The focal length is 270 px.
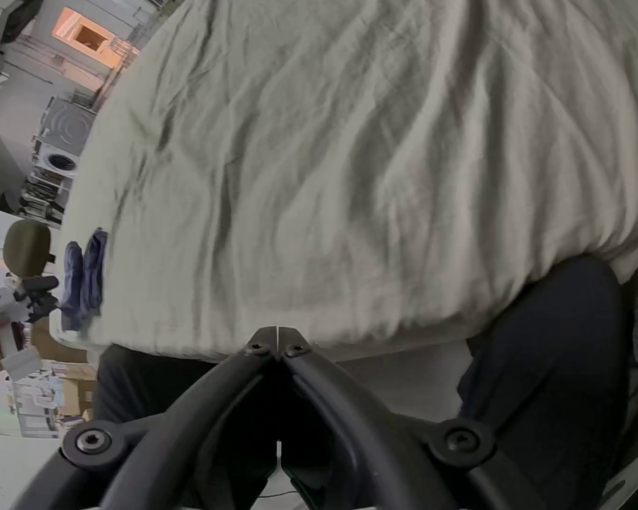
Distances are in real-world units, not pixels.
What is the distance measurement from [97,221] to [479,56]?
681 millimetres

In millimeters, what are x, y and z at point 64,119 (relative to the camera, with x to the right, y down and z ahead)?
(-2448, -1245, 1525)

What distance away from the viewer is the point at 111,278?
0.343 m

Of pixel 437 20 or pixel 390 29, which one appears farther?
pixel 390 29

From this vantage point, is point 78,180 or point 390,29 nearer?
point 390,29

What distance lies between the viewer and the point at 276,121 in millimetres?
214

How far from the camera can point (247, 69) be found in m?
0.251

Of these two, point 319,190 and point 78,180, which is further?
point 78,180

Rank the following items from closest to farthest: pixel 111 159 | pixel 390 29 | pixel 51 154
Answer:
pixel 390 29 < pixel 111 159 < pixel 51 154

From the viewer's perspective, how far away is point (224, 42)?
0.299m

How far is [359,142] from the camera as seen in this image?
0.172 meters

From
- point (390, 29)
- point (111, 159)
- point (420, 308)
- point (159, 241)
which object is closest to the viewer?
point (420, 308)

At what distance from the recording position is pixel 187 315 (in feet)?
0.753

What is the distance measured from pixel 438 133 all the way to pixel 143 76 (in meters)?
0.790

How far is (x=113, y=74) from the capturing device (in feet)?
13.013

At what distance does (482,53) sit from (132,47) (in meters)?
7.026

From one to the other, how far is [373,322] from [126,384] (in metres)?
0.293

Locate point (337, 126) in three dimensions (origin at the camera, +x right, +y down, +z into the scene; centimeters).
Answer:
(1.6, -9.4, 18.3)

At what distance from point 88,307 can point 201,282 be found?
1.203ft

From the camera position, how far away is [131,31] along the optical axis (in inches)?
146.62

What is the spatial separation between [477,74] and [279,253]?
0.625ft

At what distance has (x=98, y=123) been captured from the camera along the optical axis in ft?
2.551

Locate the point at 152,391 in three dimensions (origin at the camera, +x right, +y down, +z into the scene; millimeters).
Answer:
(-185, 170, 249)
